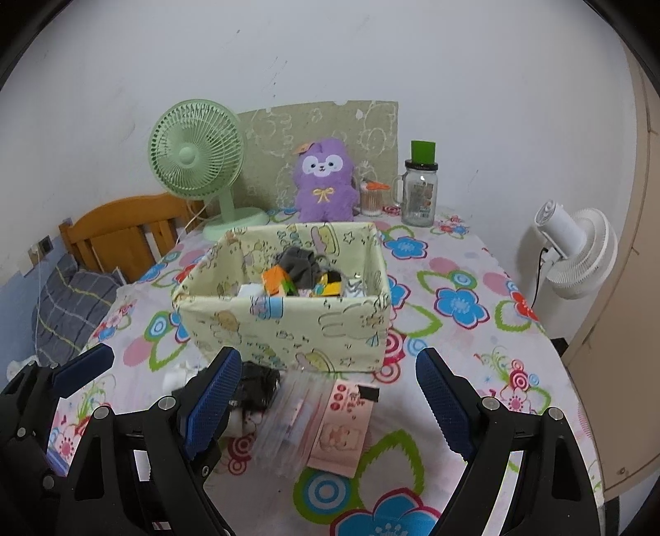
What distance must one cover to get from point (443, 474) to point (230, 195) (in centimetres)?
63.1

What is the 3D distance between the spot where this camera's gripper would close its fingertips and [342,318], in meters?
0.067

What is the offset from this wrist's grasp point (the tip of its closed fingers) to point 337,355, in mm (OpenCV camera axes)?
(7, 29, 94)

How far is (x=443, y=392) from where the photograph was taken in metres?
0.084

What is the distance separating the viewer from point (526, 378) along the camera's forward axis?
8.00 inches

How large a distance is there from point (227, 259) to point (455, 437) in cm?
30.4

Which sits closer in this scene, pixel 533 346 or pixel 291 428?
pixel 291 428

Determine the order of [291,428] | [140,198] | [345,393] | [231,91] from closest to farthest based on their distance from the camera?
[291,428] → [345,393] → [231,91] → [140,198]

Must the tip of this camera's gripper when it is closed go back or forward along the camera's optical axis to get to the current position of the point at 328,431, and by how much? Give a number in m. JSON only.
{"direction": "forward", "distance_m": 0.058}

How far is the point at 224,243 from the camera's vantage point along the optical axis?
0.302 meters

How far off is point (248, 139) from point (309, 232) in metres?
0.445

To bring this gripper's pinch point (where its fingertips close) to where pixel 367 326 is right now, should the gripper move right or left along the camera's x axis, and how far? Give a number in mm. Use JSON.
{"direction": "right", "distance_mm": 30}

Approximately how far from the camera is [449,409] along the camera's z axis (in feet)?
0.252

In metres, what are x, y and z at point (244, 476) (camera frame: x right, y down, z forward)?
(-0.071, 0.163, 0.159)

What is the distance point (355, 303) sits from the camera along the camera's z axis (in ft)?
0.617

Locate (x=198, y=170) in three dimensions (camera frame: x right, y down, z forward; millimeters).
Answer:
(-248, -214, 405)

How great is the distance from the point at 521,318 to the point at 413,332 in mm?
170

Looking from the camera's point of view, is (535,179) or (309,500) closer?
(309,500)

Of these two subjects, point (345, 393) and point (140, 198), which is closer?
point (345, 393)

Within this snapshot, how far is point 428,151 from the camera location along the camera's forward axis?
0.433m

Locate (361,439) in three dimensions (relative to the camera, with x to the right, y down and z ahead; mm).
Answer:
(27, 129, 180)

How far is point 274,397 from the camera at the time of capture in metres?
0.217

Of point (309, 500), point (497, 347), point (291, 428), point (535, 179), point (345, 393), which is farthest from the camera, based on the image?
point (535, 179)

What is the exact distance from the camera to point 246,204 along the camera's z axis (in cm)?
67.8

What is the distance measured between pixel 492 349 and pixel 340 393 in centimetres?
18.4

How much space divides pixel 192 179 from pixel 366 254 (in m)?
0.369

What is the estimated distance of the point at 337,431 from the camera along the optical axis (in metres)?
0.187
